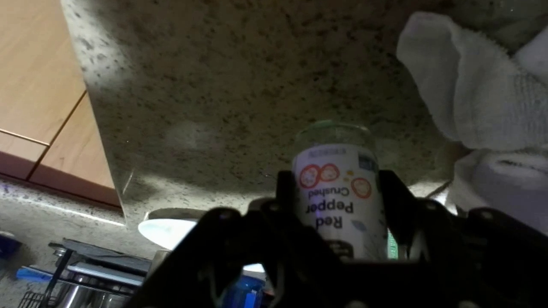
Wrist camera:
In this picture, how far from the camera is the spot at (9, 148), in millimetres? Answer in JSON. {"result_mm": 560}
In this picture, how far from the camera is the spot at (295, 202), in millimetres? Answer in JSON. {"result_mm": 148}
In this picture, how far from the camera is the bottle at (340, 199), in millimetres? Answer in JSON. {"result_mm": 134}
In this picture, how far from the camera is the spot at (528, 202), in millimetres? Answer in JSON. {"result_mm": 151}
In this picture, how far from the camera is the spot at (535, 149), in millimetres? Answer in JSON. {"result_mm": 148}
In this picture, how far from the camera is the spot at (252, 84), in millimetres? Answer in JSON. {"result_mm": 170}
